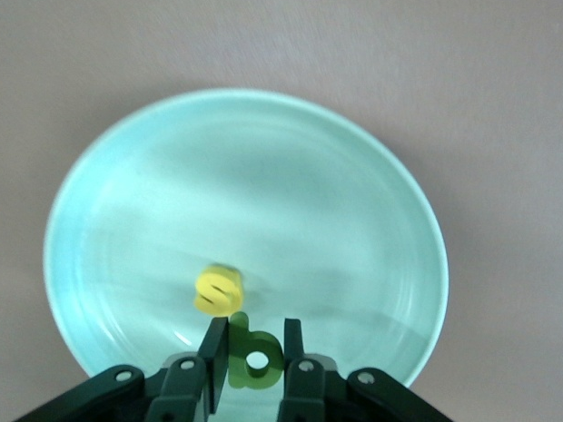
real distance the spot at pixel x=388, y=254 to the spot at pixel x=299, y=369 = 3.5 in
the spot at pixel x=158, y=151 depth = 6.6 in
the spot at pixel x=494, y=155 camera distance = 6.8 in
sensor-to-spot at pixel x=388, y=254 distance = 7.2 in
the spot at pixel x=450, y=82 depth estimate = 6.5 in
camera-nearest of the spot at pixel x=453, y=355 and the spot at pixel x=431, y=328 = the spot at pixel x=431, y=328
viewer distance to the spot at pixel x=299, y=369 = 4.5 in
